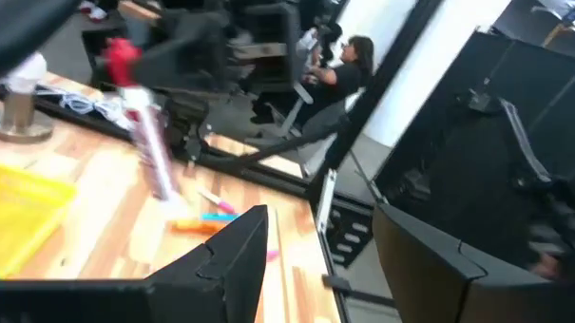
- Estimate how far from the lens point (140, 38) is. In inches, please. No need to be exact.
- approx. 9 in
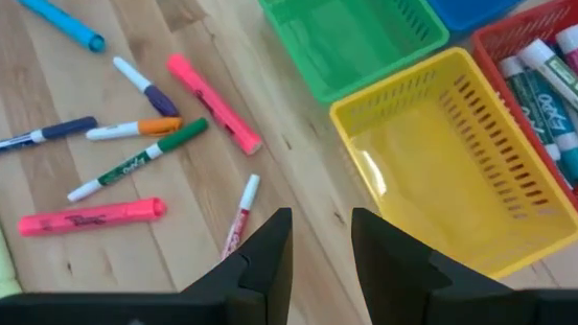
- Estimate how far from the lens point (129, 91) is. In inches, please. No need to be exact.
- approx. 13 in
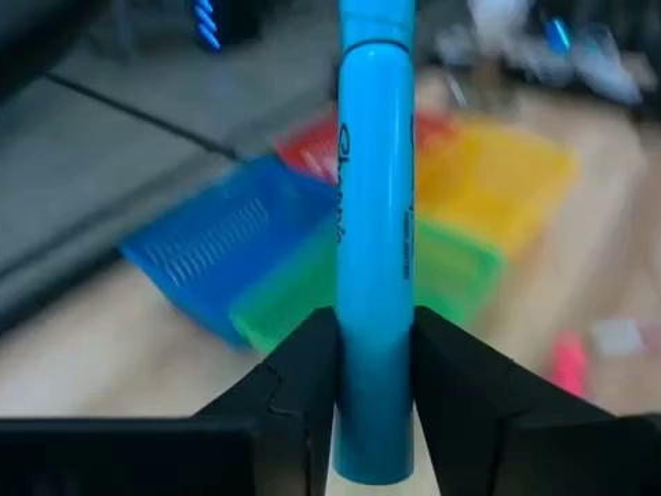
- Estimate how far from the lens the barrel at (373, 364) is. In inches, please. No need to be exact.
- approx. 4 in
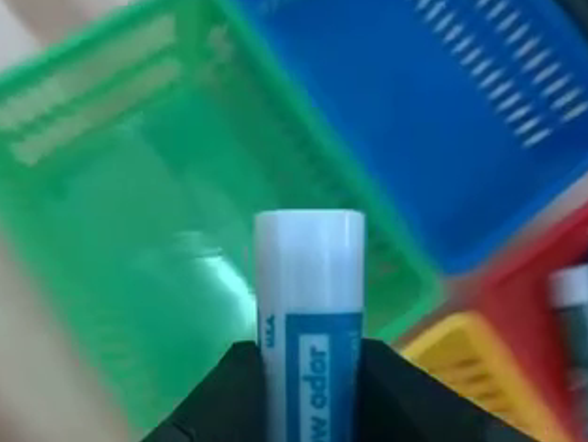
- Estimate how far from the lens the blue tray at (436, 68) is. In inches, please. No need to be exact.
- approx. 12 in
